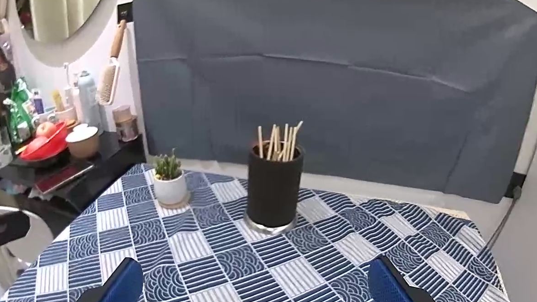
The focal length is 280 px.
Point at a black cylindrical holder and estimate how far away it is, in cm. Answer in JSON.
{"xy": [274, 183], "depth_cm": 53.4}
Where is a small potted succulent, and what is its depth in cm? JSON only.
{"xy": [170, 185], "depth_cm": 60.3}
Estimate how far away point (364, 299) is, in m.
0.420
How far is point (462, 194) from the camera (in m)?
0.672
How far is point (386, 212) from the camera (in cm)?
62.8
